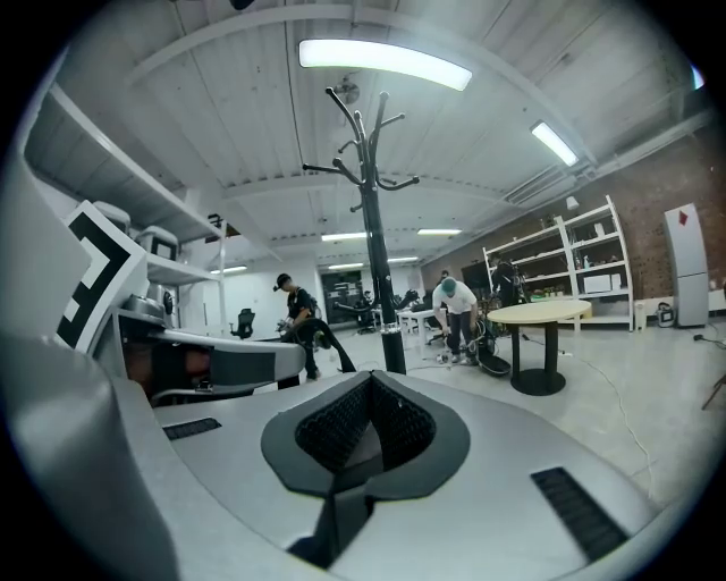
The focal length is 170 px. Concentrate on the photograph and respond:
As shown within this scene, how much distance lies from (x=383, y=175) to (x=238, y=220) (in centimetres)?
249.6

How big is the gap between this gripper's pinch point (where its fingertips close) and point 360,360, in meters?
3.226

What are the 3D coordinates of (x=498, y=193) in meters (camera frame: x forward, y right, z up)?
(2.706, 2.644, 1.953)

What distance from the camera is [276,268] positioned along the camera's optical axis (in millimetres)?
4613

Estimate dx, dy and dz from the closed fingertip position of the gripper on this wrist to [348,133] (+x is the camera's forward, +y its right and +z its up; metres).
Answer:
(1.345, -0.201, 1.728)

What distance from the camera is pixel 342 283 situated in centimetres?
520.0

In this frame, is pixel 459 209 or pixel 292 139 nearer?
pixel 292 139

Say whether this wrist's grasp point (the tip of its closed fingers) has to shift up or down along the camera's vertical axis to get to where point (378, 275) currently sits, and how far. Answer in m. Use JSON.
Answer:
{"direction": "up", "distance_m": 0.087}

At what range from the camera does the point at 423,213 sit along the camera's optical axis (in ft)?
11.725

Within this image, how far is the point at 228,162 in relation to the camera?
144.0 centimetres

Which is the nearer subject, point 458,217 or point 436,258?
point 458,217

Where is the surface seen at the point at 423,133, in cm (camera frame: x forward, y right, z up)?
(153.7, 64.9, 183.0)

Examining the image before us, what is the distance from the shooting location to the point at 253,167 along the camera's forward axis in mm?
1645

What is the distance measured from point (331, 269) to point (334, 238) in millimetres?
1990

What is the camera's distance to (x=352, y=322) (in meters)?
5.860

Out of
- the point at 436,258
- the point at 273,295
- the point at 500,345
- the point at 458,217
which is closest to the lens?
the point at 500,345

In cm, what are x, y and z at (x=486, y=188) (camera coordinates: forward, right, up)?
(264.3, 227.8, 194.8)

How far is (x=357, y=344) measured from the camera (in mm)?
4330

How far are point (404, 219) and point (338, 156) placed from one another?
236.2 centimetres

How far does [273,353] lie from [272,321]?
5.235m

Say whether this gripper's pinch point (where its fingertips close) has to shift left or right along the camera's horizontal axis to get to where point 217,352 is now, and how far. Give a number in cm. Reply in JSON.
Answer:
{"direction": "left", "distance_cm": 7.0}

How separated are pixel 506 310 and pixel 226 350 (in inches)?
82.99

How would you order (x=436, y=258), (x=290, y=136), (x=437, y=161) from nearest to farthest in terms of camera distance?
(x=290, y=136), (x=437, y=161), (x=436, y=258)

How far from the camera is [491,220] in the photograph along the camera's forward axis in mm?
3668

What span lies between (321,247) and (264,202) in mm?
2354

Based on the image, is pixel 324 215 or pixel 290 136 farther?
pixel 324 215

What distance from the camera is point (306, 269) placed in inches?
187.24
